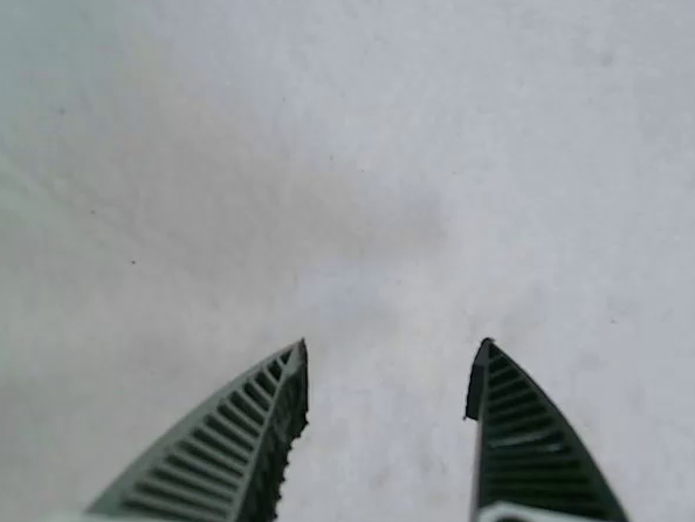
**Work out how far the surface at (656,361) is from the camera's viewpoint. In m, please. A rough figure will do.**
0.17 meters.

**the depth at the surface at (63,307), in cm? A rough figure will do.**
15 centimeters.

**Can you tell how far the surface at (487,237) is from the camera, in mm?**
168 millimeters.

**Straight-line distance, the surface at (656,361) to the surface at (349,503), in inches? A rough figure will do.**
4 inches.

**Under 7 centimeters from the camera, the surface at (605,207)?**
Nope.

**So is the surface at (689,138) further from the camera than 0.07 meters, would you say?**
Yep.

